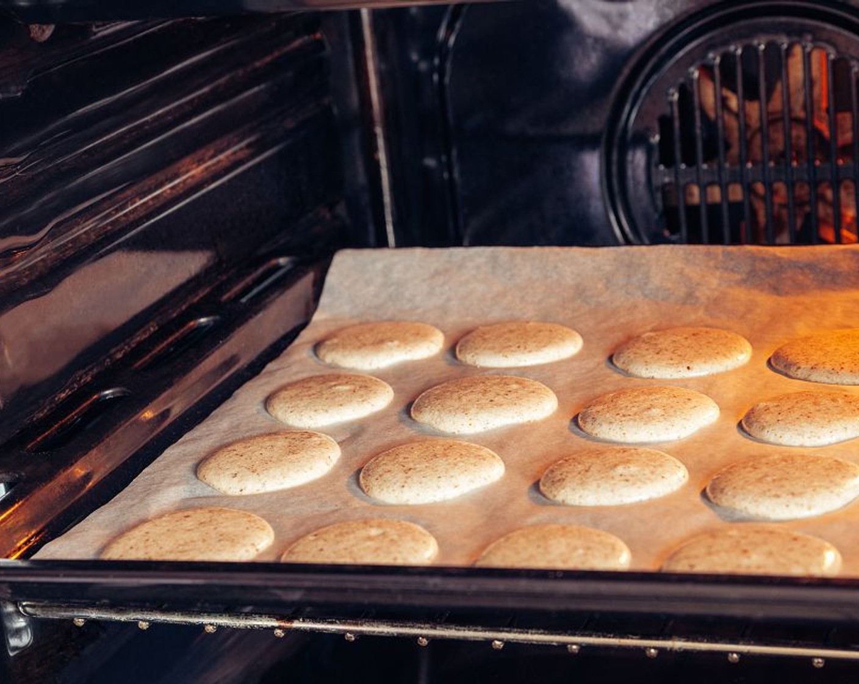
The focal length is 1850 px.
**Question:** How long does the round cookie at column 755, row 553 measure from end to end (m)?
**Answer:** Best guess, 0.058 m.

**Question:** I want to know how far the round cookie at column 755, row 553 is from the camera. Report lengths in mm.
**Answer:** The depth is 637 mm.

